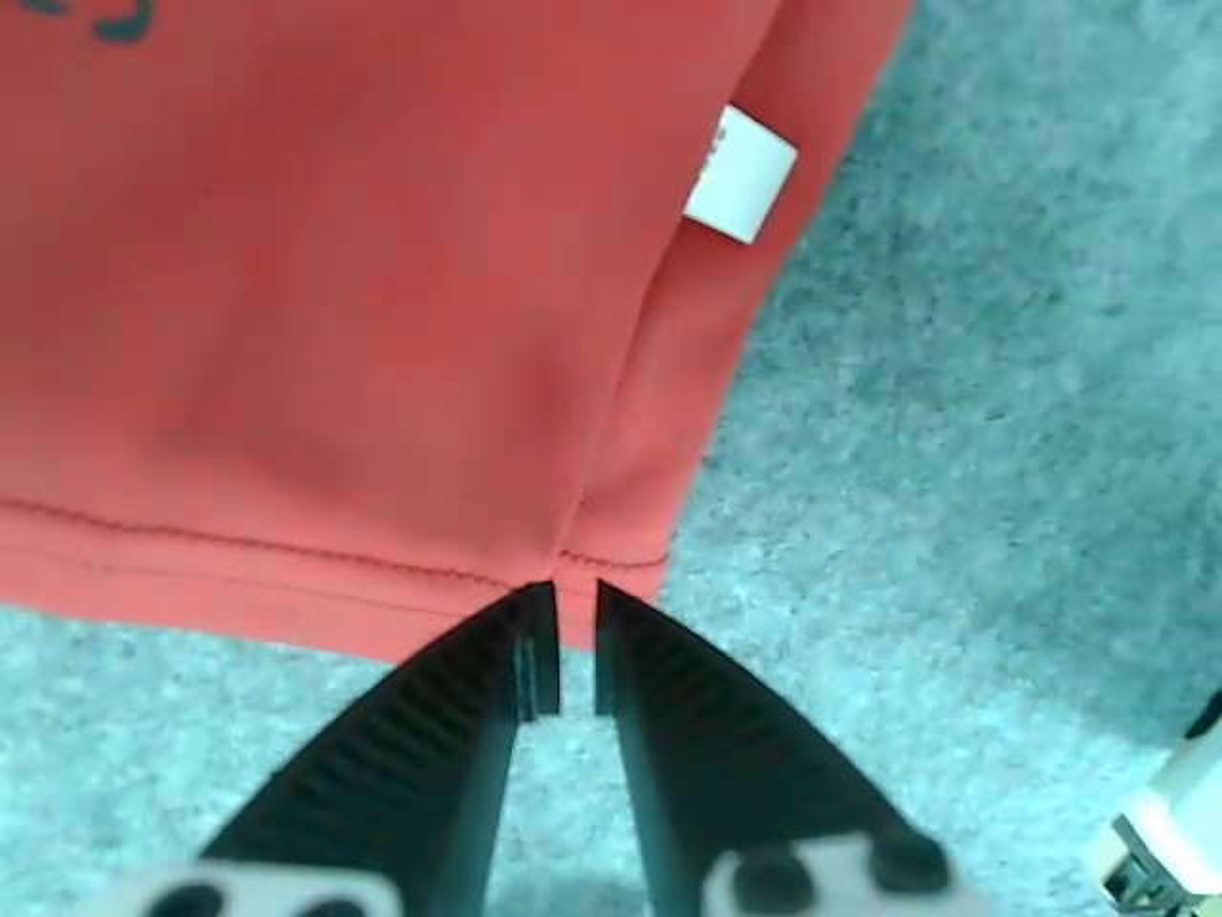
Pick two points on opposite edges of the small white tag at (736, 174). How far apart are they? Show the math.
Actual size: about 1.2 cm
Edges: (706, 160), (778, 193)
Size in the image = sqrt((778 - 706)^2 + (193 - 160)^2) = 79 px
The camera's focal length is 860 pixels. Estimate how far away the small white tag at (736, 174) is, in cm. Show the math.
Distance = focal length * actual size / size in the image = 860 * 1.2 / 79 = 13.1 cm
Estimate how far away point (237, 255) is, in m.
0.116
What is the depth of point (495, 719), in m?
0.106
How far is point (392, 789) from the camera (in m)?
0.089
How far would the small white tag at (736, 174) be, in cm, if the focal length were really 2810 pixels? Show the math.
Distance = focal length * actual size / size in the image = 2810 * 1.2 / 79 = 42.7 cm
